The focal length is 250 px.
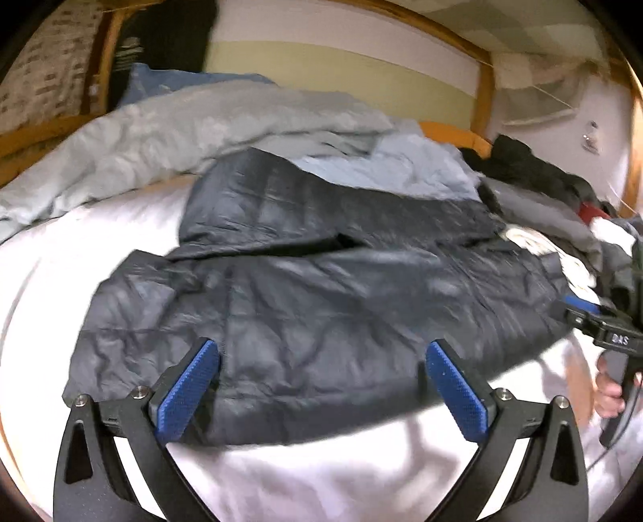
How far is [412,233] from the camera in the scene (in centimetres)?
28.5

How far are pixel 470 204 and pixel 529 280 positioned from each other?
227 mm

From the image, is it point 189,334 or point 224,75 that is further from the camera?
point 224,75

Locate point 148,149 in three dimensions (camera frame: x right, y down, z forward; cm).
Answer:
(-42.5, -29.4, 44.8)

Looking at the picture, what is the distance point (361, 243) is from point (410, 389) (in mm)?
142

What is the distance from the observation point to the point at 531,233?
351 millimetres

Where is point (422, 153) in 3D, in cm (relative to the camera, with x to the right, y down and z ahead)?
(32.7, -36.5, 67.8)

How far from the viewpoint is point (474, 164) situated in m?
0.826

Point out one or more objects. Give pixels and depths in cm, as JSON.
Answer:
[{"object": "dark grey quilted puffer jacket", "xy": [322, 305], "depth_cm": 14.7}, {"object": "crumpled grey-blue duvet", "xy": [209, 133], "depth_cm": 52.4}, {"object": "white bed sheet", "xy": [314, 474], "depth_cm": 9.8}]

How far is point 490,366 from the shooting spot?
13.0 centimetres

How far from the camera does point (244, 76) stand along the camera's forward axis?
2.460 ft

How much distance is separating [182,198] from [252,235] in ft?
0.940

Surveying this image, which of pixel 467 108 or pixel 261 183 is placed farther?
pixel 467 108

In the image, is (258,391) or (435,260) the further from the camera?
(435,260)

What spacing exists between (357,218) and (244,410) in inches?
9.39

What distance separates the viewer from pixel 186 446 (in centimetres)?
9.5

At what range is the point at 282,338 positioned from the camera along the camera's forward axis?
12.6 cm

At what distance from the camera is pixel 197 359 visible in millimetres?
89
